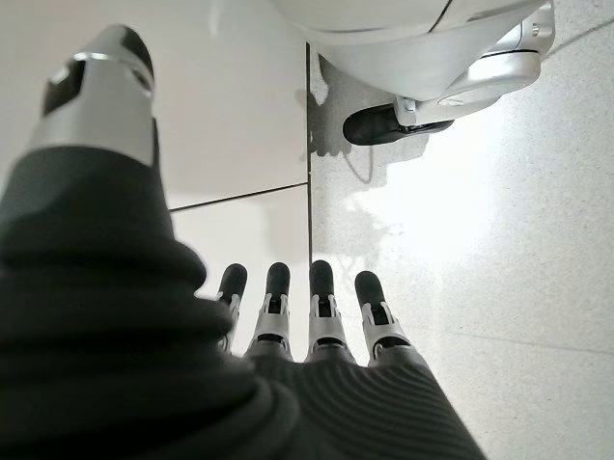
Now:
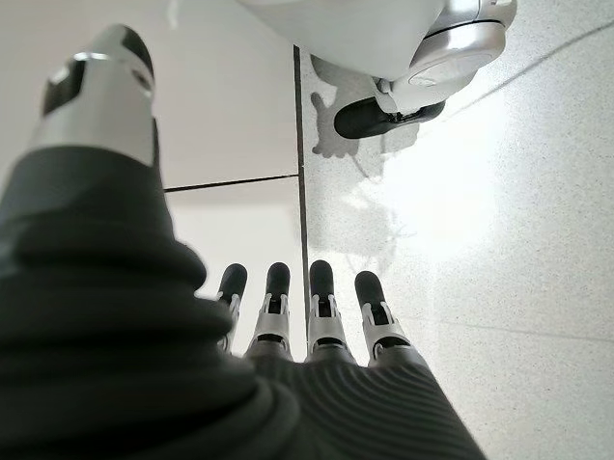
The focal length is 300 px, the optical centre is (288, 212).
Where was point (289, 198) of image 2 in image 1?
[294, 204]
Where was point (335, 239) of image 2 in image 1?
[340, 247]
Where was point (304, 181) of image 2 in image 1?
[311, 188]
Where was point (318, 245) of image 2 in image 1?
[322, 252]
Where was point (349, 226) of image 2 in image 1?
[356, 234]
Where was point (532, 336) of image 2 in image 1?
[535, 347]
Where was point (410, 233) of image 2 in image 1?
[417, 243]
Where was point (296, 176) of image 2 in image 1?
[305, 185]
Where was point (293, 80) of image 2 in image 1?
[305, 89]
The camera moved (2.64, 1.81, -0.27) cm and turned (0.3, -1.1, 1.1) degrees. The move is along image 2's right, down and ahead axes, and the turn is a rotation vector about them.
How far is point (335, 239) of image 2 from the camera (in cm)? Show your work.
Match in image 1: (340, 247)
Lens distortion: small
Without the rotation = (340, 247) rotated by (-0.3, 1.1, -1.1) degrees = (347, 248)
Parallax in x = 347 - 335 = 12 px
Pixels from centre = 347 - 288 = 59 px
Depth = (focal length * move right - pixels from centre * move ahead) / parallax = (300 * 2.64 - 59 * (-0.27)) / 12 = (792 - (-15.93)) / 12 = 807.93 / 12 = 67.3 cm
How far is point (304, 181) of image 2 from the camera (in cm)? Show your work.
Match in image 1: (311, 188)
Lens distortion: small
Without the rotation = (311, 188) rotated by (-0.3, 1.1, -1.1) degrees = (316, 189)
Parallax in x = 316 - 304 = 12 px
Pixels from centre = 316 - 288 = 28 px
Depth = (focal length * move right - pixels from centre * move ahead) / parallax = (300 * 2.64 - 28 * (-0.27)) / 12 = (792 - (-7.56)) / 12 = 799.56 / 12 = 66.6 cm
